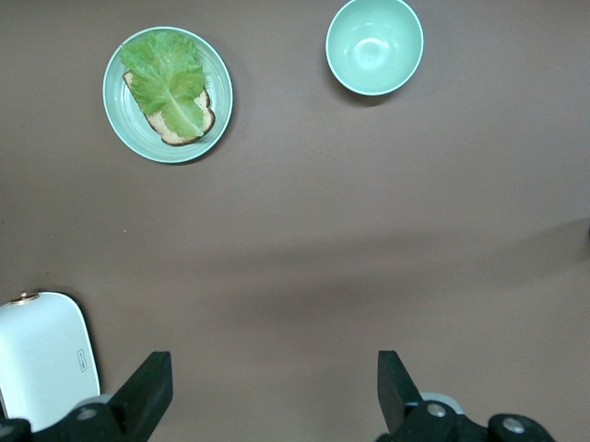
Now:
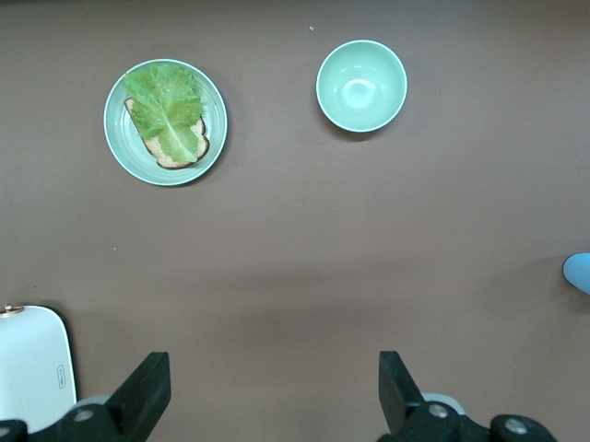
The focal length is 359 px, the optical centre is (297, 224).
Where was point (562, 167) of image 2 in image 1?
out of view
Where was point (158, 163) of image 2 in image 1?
[162, 140]
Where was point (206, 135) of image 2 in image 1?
[211, 108]
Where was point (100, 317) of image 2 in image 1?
[115, 300]
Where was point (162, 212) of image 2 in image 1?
[170, 191]
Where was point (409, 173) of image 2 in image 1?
[427, 138]
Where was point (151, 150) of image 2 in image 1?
[155, 126]
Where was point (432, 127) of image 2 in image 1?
[450, 87]
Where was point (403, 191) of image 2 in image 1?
[420, 157]
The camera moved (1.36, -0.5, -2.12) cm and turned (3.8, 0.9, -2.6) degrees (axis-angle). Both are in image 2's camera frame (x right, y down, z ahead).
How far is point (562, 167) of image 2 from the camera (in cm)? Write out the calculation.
In image 1: out of view, so can't triangulate
Depth ≈ 58.8 cm
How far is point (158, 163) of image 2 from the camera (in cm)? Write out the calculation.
In image 1: (162, 140)
Lens distortion: small
With the camera's turn undone = (162, 140) rotated by (-3.8, -0.9, 2.6) degrees = (161, 158)
Shift in y = 158 - 163 = -5 px, too small to triangulate
Depth ≈ 58.2 cm
